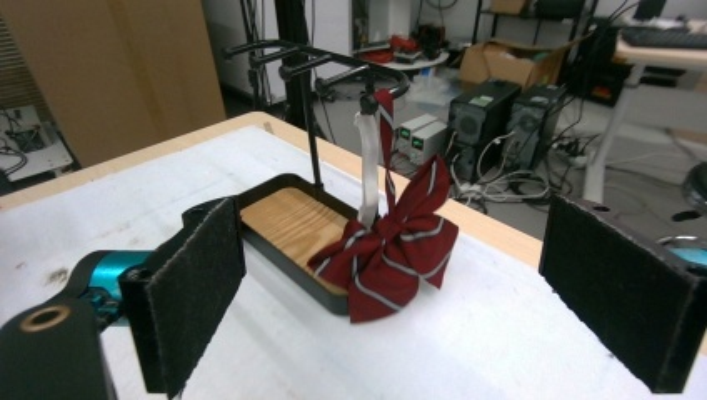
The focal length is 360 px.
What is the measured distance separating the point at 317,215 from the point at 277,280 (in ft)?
0.312

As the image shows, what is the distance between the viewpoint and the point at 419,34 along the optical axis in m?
2.981

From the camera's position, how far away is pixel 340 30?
2.486 m

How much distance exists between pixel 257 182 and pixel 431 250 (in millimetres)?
288

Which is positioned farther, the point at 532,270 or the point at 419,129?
the point at 419,129

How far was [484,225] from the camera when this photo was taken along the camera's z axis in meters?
0.445

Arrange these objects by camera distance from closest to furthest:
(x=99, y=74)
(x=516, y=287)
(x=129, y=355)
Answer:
(x=129, y=355), (x=516, y=287), (x=99, y=74)

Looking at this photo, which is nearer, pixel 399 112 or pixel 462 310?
pixel 462 310

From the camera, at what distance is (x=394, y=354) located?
290 millimetres

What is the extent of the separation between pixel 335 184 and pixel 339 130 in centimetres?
170.7

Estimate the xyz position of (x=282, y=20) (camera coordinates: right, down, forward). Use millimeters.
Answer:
(-259, -651, 1316)

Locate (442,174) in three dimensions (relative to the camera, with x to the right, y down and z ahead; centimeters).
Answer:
(6.8, -1.9, 27.7)

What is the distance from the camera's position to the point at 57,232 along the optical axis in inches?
16.54

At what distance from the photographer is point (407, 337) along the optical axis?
30.2cm

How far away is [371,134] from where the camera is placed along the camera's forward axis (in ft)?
0.839

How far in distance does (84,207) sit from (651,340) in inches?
22.07

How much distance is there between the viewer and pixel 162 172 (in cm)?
52.7
